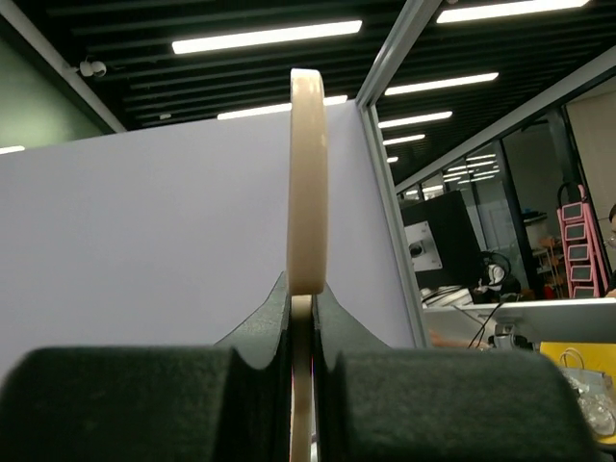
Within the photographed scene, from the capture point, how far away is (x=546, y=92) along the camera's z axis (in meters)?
4.191

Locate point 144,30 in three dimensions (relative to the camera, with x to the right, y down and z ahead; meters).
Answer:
(-0.918, -1.140, 2.071)

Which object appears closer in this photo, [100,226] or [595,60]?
[100,226]

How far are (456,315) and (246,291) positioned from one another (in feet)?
1.693

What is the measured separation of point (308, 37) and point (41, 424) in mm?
2663

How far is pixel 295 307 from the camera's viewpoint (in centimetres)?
11.1

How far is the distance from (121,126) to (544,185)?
4979 mm

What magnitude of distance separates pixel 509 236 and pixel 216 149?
5609mm

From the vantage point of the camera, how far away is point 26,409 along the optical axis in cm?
3.1

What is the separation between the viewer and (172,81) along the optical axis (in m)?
2.519

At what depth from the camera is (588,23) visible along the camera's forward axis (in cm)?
305.1

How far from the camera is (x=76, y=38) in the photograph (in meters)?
1.963

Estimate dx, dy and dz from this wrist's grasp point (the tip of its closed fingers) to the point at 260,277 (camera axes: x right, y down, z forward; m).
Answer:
(-0.094, 0.065, 0.589)

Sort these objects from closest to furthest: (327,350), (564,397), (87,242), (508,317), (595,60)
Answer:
1. (564,397)
2. (327,350)
3. (87,242)
4. (508,317)
5. (595,60)

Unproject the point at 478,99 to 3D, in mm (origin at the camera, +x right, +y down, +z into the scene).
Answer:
(1893, -1507, 4160)

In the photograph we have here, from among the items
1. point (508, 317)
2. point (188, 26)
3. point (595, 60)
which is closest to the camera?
point (508, 317)

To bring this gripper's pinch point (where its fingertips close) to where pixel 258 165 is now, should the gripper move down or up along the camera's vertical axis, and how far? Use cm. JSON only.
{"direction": "up", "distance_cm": 16.0}

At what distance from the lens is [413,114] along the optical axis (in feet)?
13.758

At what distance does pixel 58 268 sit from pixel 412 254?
29.73 inches

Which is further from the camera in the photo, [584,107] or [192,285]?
[584,107]

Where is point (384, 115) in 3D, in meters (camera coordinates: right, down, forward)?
(0.819, -1.303, 4.084)

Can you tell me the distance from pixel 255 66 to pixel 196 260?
7.481 ft

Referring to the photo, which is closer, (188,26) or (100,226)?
(100,226)

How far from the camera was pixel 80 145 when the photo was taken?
2.380 feet

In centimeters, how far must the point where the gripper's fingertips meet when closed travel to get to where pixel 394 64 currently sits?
61.7

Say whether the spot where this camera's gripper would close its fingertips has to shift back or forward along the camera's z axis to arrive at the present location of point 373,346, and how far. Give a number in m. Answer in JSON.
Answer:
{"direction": "back", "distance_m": 0.070}

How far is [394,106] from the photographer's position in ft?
12.810
